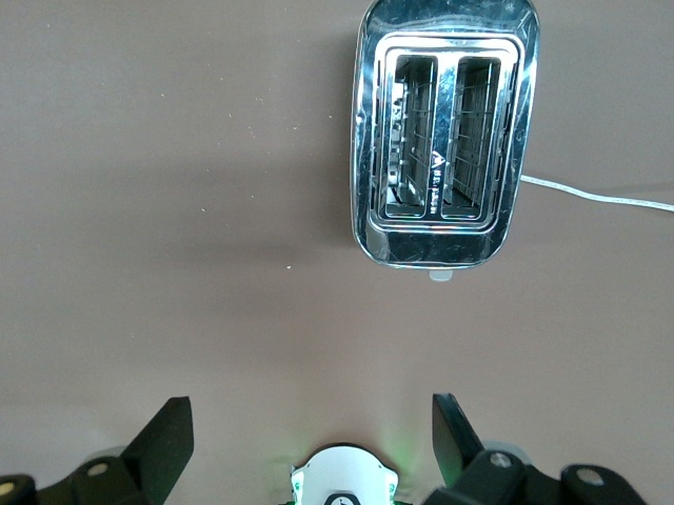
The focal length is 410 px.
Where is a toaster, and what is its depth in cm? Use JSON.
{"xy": [447, 137], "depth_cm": 35.7}
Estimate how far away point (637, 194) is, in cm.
54.1
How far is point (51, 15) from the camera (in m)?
0.495
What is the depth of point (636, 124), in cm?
51.2
